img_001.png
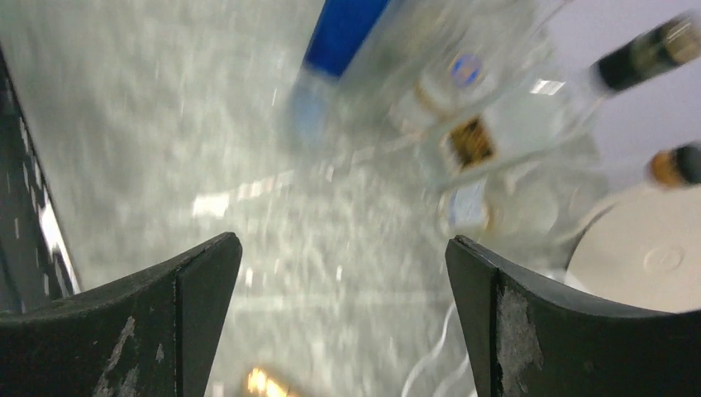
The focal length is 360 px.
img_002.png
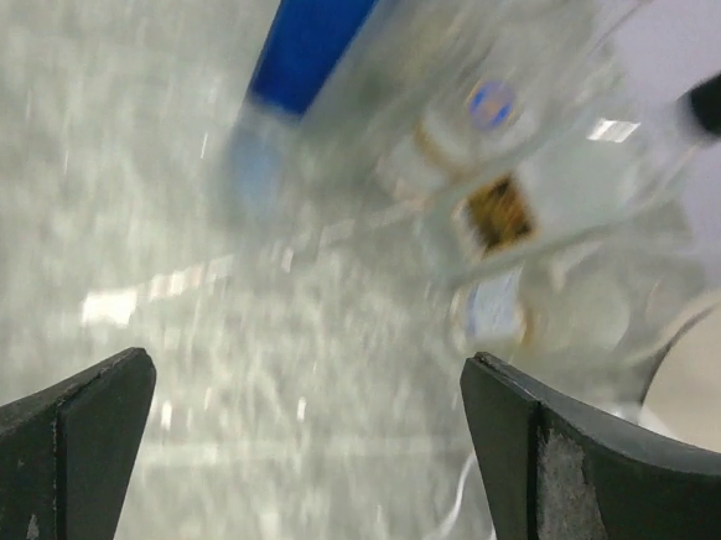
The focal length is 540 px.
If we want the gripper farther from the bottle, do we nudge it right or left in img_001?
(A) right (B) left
(B)
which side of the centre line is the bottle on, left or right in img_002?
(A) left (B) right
(B)
